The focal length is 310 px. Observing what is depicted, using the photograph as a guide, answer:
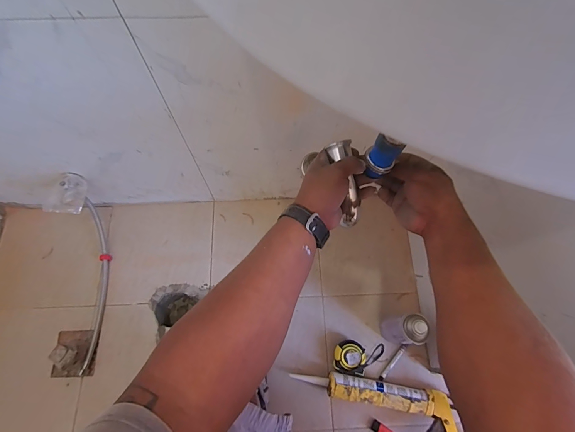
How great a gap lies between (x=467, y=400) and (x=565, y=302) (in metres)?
0.237

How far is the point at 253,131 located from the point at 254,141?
0.034 metres

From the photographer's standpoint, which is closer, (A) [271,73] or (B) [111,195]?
(A) [271,73]

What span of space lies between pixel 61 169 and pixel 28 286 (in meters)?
0.387

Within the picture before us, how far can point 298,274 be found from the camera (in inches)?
14.27

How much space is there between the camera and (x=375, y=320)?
80.8 cm

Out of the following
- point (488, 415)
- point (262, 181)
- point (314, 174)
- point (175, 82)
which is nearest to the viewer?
point (488, 415)

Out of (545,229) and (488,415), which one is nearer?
(488,415)

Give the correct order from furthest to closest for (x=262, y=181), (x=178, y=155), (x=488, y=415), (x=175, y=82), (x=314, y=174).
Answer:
(x=262, y=181)
(x=178, y=155)
(x=175, y=82)
(x=314, y=174)
(x=488, y=415)

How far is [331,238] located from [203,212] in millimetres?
381

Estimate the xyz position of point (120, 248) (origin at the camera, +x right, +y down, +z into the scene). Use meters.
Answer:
(-0.482, 0.093, 0.890)

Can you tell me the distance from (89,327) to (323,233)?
2.481 ft

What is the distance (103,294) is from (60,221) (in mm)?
245

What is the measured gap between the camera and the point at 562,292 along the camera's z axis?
40.6 centimetres

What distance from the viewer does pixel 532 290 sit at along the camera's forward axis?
1.485 feet

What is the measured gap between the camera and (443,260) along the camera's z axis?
36.0 centimetres

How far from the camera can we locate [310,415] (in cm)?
73.4

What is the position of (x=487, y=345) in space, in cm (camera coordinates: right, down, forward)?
(17.9, 11.6, 27.6)

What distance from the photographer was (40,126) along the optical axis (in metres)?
0.613

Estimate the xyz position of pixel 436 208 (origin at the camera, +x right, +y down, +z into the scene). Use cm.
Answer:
(18.1, -0.9, 37.6)

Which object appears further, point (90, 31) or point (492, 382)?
point (90, 31)

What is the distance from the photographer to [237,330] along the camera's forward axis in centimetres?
29.6

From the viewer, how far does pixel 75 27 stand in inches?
15.50
